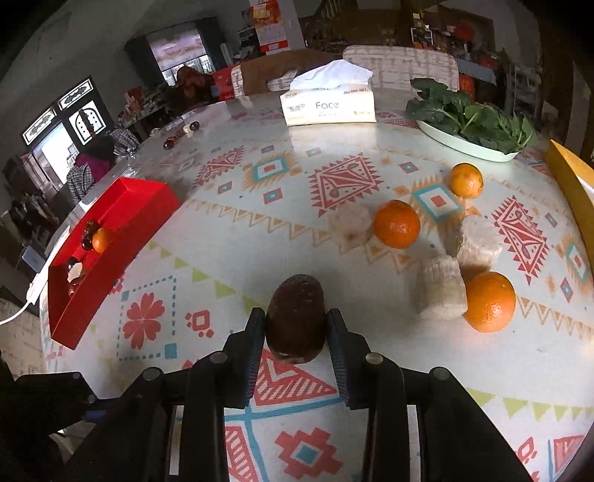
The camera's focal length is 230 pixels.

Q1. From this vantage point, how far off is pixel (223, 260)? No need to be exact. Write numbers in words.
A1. Eighteen centimetres.

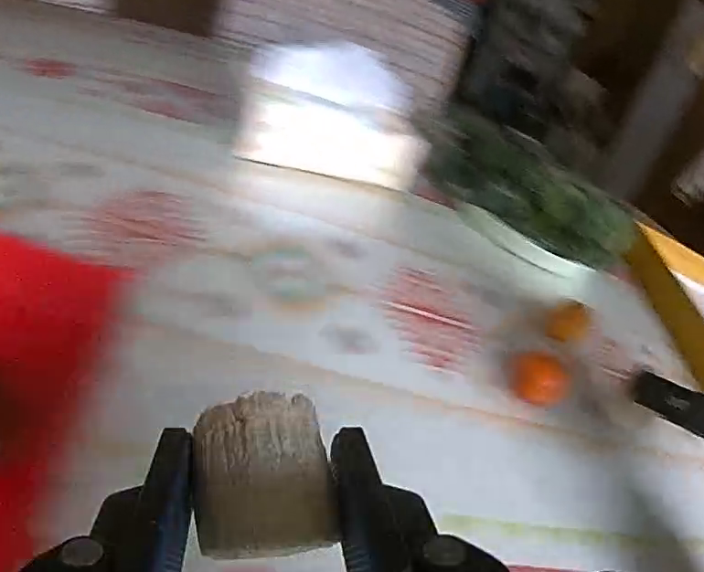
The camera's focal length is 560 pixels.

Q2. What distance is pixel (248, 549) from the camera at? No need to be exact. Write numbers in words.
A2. Ten centimetres.

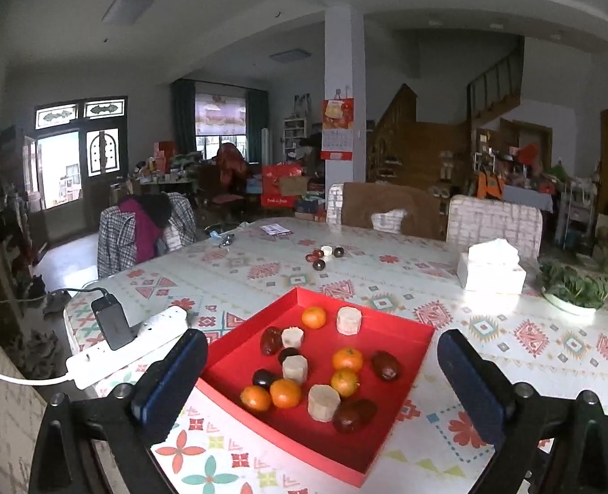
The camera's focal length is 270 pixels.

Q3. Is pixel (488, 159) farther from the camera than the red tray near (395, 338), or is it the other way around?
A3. Pixel (488, 159).

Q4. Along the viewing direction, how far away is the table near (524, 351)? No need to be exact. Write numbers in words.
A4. Twenty-eight centimetres.

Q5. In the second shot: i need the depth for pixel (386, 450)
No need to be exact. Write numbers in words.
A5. Twenty-six centimetres.

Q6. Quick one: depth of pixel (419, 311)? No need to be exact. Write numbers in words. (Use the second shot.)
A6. Thirty-five centimetres.

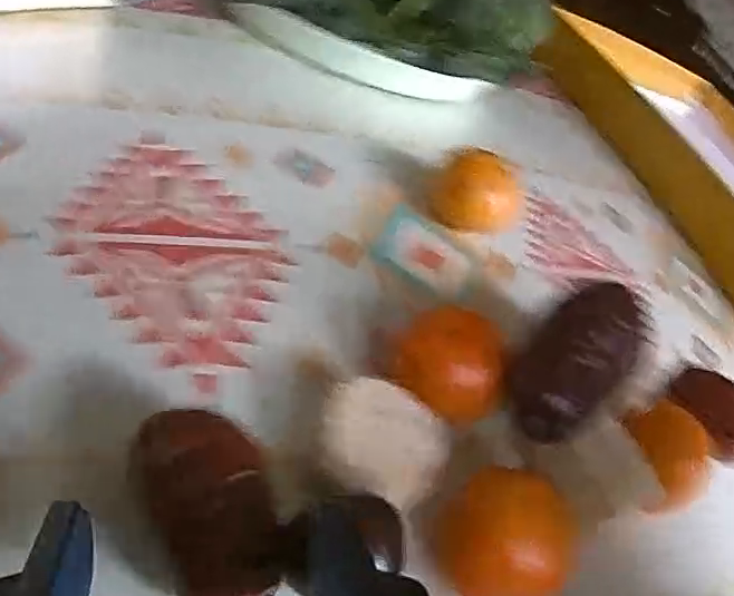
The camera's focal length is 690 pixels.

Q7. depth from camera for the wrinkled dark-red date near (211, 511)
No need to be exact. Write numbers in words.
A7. Eleven centimetres.

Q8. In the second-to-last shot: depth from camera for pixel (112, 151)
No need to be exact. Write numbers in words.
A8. Three hundred eighty-four centimetres.

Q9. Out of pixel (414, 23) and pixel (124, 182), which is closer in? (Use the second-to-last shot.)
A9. Pixel (414, 23).

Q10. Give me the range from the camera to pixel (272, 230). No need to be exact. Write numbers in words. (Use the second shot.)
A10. Thirty-six centimetres.

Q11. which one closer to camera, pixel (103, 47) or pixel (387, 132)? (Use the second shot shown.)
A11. Pixel (387, 132).

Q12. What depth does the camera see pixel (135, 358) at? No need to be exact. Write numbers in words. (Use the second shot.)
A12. Twenty-four centimetres.

